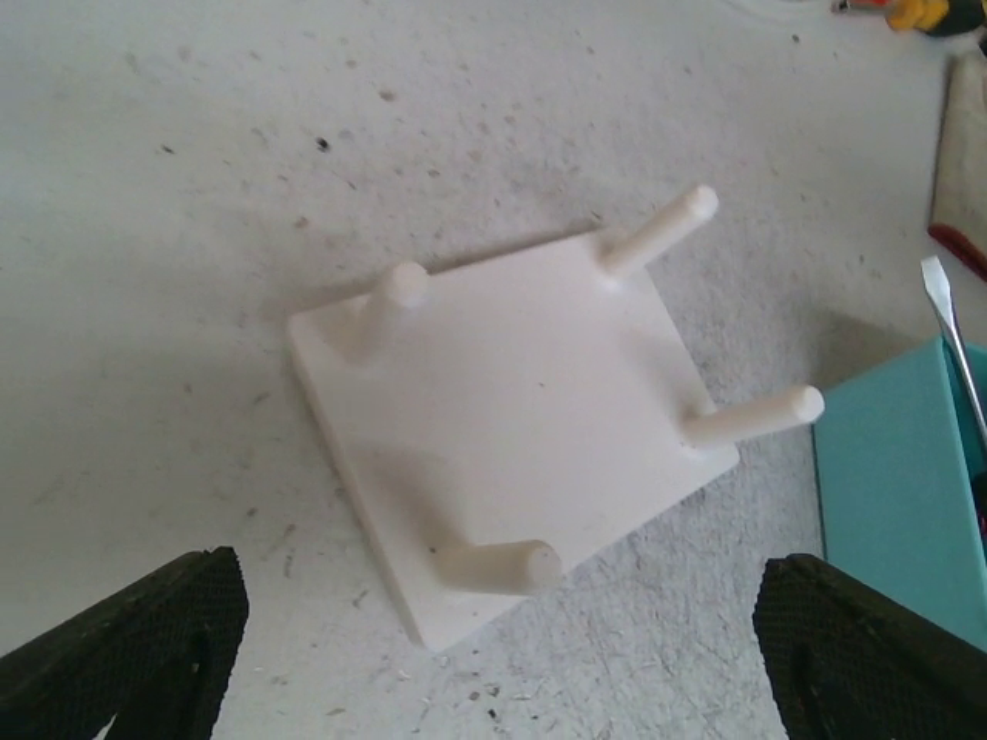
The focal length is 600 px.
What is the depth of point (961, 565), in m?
0.227
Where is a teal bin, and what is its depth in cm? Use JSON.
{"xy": [899, 455], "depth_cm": 25.9}
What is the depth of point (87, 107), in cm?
21.1
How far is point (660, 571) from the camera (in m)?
0.248
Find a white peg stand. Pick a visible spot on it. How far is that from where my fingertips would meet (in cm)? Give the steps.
Where the fingertips would meet: at (507, 588), depth: about 9.5 cm
White peg stand: at (512, 404), depth: about 22.4 cm
Ahead = object depth - fingertip depth = 22.4 - 9.5 = 12.9 cm
Right of the fingertips: about 0.3 cm
Down from the fingertips: about -2.4 cm
Distance = sqrt(ahead^2 + right^2 + down^2) = sqrt(12.9^2 + 0.3^2 + (-2.4)^2) = 13.1 cm
